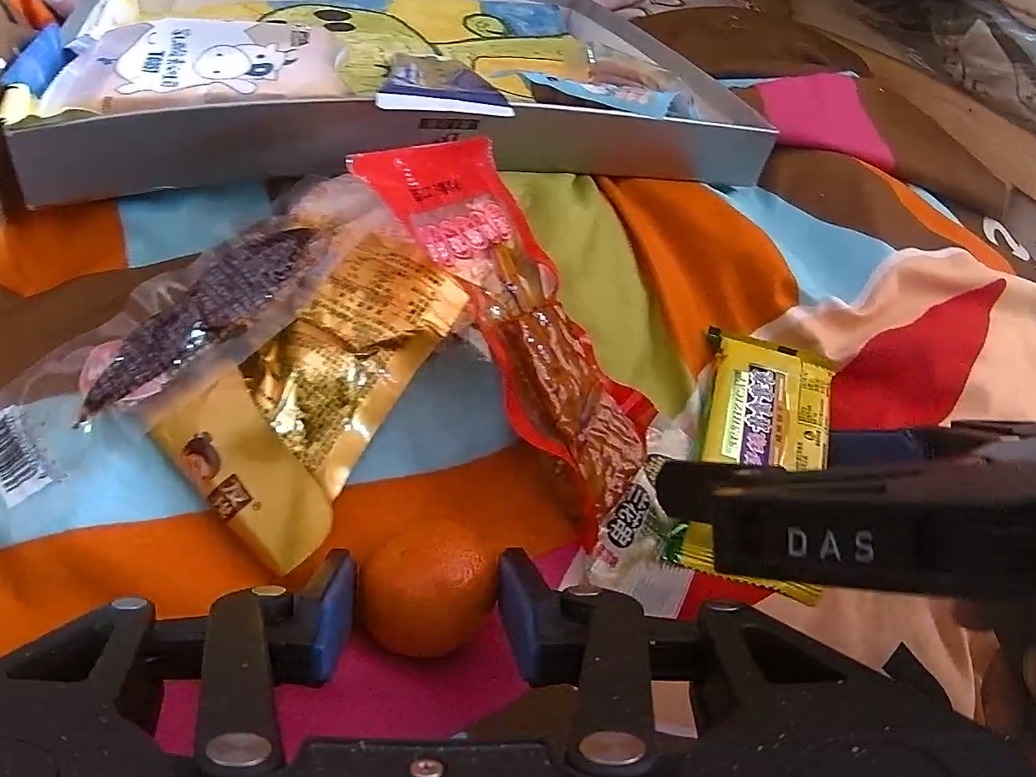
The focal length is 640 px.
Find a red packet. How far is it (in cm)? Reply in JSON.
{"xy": [445, 192], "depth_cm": 19.2}
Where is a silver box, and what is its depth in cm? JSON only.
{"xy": [71, 157], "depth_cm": 19.3}
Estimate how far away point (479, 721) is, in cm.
14.4
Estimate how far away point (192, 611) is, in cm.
14.5
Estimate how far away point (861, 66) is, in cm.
37.5
